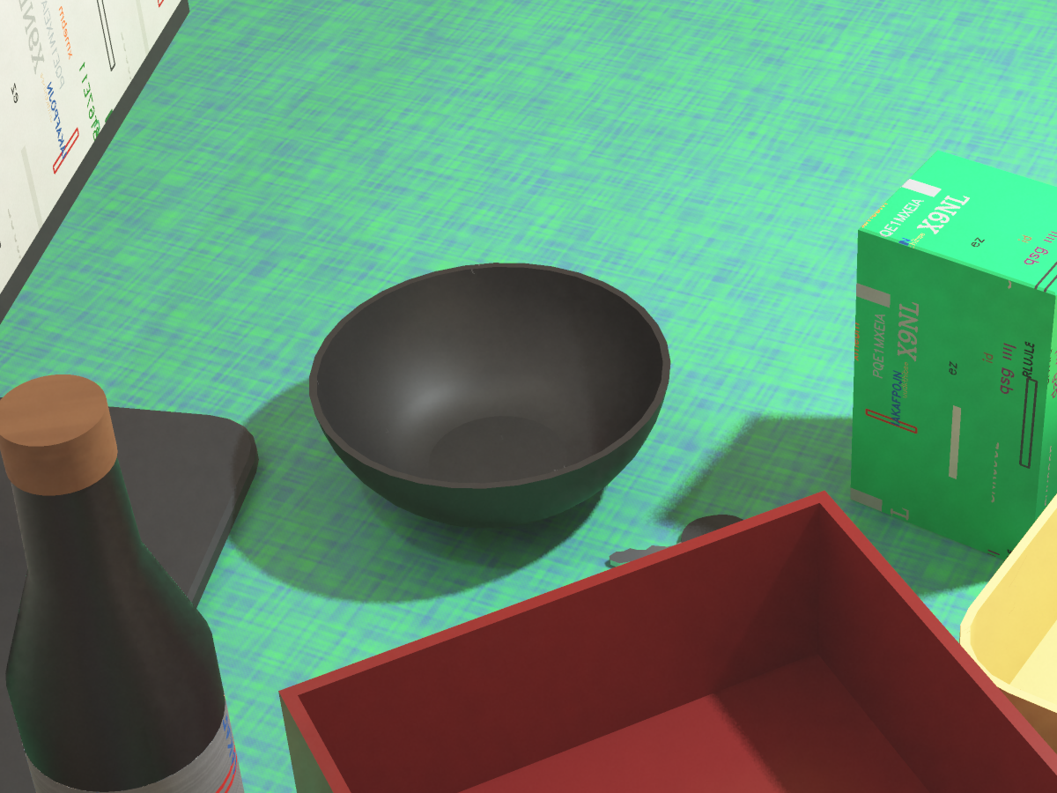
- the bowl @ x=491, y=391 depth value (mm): 990
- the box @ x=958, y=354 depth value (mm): 860
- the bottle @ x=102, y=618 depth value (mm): 662
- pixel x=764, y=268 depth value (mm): 1057
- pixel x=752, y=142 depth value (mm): 1135
